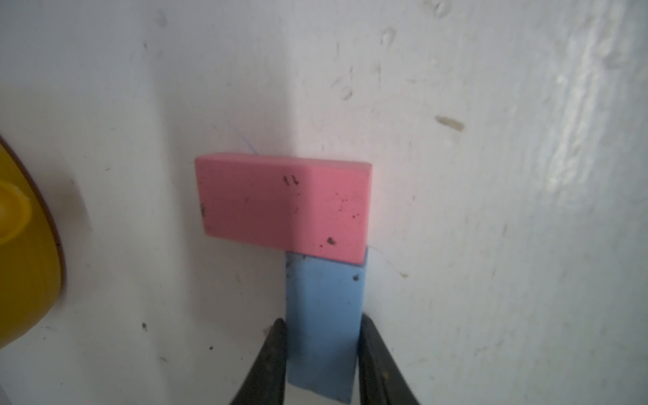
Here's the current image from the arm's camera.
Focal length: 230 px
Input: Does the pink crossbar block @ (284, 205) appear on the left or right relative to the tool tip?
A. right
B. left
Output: B
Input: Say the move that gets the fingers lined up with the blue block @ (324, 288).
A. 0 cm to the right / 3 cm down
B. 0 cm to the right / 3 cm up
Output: B
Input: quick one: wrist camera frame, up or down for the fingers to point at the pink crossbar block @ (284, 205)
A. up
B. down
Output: A
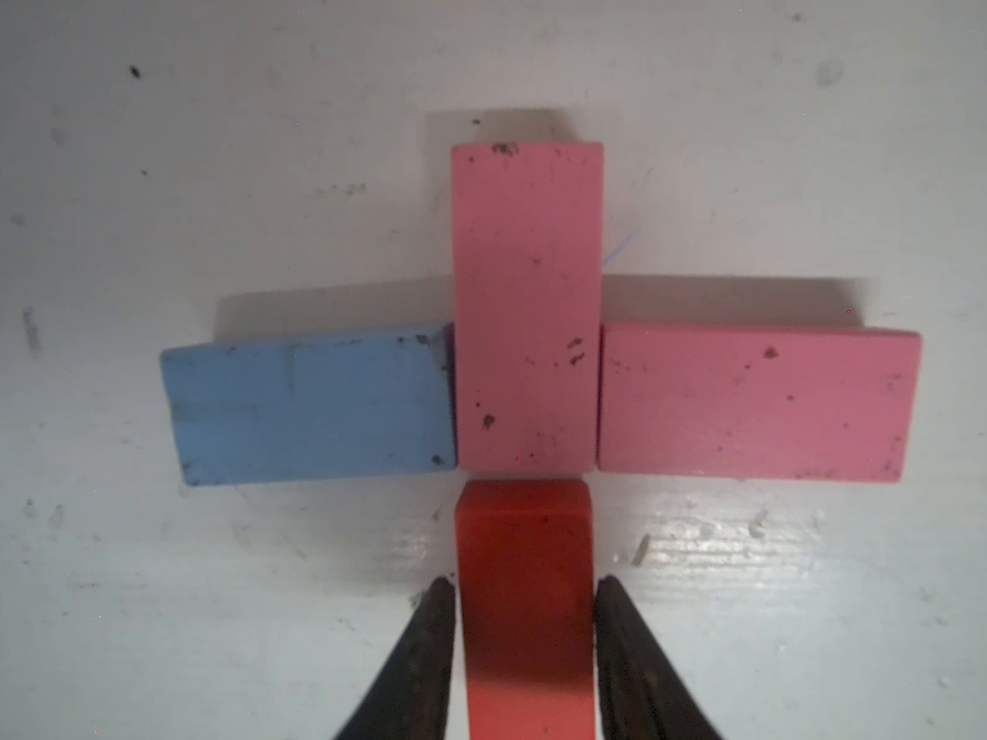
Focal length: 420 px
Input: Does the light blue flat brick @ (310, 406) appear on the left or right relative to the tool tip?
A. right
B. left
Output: B
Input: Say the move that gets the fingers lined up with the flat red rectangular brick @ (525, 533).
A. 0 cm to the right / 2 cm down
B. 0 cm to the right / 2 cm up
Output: B
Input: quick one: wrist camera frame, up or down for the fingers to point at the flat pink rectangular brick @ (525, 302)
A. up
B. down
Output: A
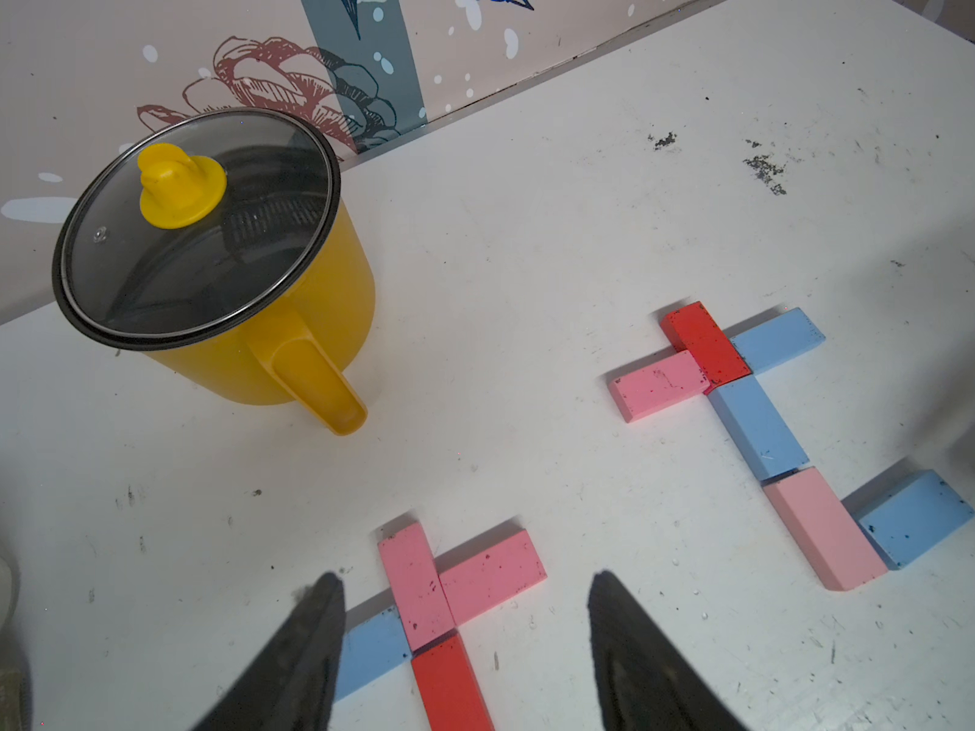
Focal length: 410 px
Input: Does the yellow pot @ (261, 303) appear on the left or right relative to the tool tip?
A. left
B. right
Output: A
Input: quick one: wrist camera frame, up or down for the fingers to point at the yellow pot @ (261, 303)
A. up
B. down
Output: A
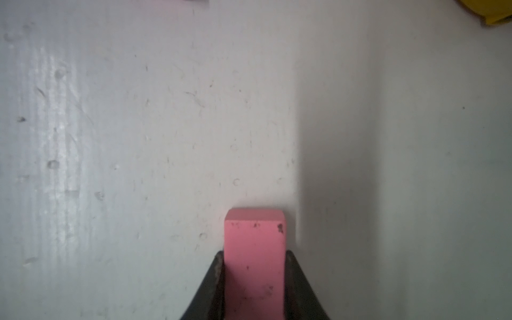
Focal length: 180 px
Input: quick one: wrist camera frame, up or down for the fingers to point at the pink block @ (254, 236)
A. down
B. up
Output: B
